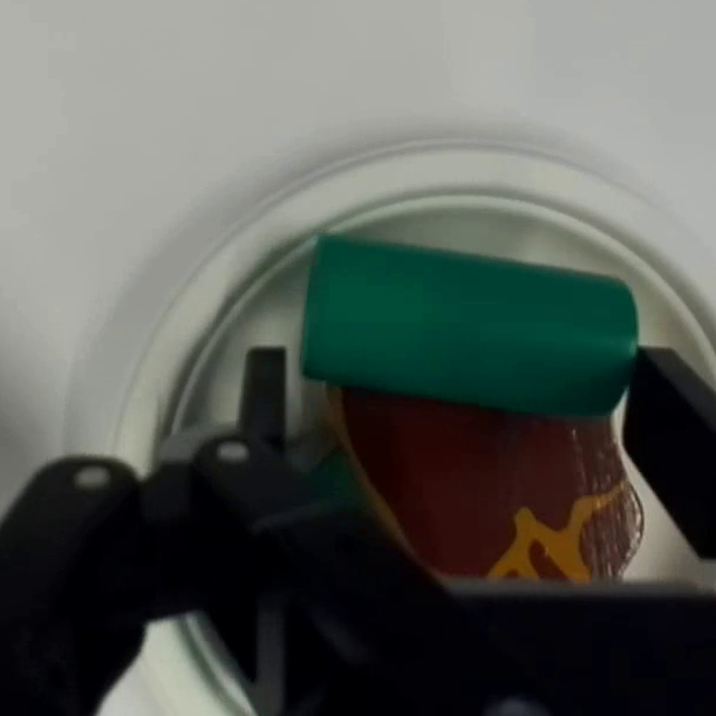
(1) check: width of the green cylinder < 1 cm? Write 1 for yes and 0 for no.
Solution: 0
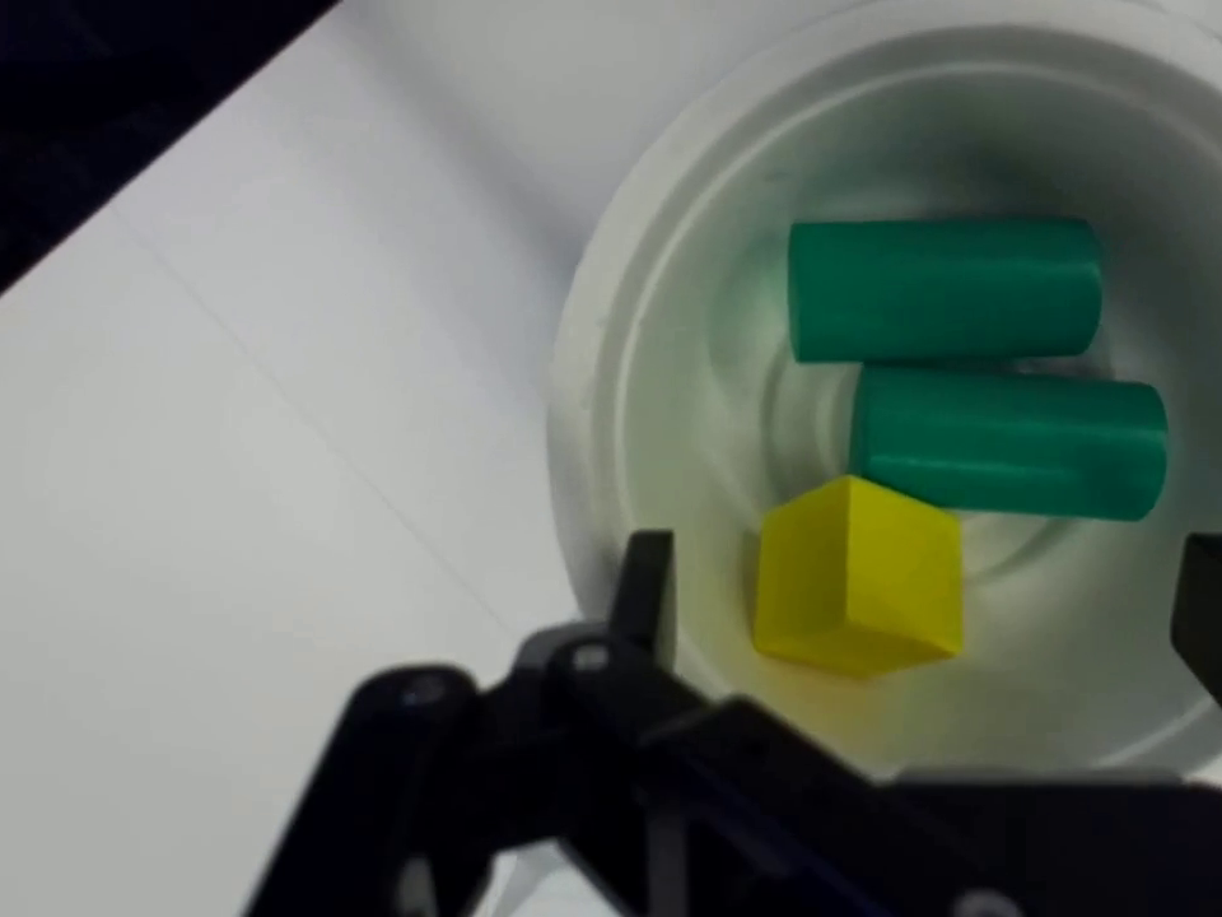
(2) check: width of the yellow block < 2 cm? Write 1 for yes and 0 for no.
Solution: 0
